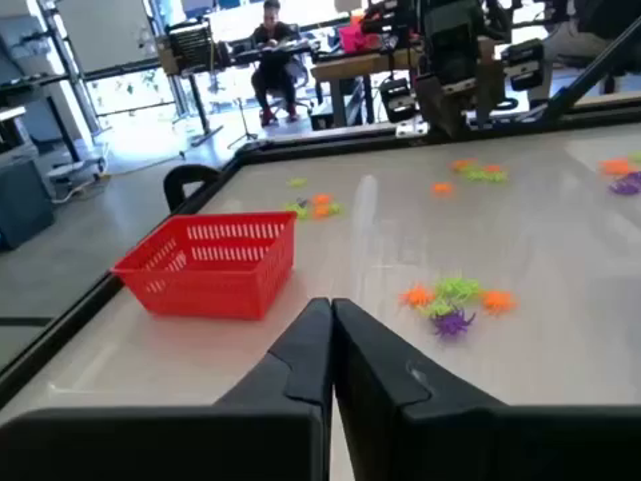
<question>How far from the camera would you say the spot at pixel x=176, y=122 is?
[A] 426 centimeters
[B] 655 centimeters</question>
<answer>[A] 426 centimeters</answer>
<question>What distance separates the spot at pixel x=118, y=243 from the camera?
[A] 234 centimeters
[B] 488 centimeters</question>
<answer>[A] 234 centimeters</answer>
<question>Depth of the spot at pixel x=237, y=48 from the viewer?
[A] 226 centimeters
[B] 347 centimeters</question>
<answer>[B] 347 centimeters</answer>
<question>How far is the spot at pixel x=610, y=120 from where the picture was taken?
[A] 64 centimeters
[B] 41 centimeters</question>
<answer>[A] 64 centimeters</answer>
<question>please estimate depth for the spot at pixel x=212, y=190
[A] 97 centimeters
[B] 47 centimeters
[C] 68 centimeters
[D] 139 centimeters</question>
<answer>[C] 68 centimeters</answer>
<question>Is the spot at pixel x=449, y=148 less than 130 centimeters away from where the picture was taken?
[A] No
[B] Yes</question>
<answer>[B] Yes</answer>
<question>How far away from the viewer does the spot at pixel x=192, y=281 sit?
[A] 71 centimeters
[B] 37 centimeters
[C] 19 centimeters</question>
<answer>[B] 37 centimeters</answer>
